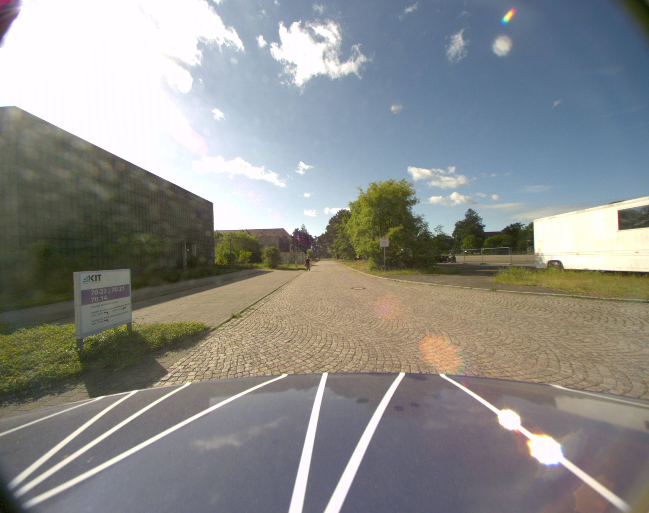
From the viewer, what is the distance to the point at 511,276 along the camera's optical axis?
11.2m

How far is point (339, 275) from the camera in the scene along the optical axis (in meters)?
20.0

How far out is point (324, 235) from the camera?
2739 inches

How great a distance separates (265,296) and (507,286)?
11.2 m

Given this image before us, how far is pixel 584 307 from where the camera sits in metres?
7.07

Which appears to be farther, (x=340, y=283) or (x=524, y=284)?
(x=340, y=283)

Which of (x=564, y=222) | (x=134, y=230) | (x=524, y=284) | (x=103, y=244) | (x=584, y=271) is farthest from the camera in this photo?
(x=134, y=230)

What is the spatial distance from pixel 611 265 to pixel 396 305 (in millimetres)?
12124

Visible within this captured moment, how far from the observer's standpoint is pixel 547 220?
14.5 metres

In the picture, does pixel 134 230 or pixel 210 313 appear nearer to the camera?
pixel 210 313

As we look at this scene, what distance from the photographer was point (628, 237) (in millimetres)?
10507

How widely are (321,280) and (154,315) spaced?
1076 cm

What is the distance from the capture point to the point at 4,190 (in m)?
12.8

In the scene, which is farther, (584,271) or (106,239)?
(106,239)

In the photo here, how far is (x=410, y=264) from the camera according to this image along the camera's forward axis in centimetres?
1954

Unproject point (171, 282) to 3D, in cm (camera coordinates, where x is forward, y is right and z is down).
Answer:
(1477, -1002, 153)

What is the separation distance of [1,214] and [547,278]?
30143 mm

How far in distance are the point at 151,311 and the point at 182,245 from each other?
916 inches

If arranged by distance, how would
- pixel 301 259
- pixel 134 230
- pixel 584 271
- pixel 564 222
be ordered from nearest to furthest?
pixel 584 271 < pixel 564 222 < pixel 134 230 < pixel 301 259

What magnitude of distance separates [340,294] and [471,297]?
524 cm

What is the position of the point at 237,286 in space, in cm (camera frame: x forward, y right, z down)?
(1377, -533, 164)

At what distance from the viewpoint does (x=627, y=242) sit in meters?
10.6

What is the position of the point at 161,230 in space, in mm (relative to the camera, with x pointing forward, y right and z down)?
(24013, -17354, -3025)
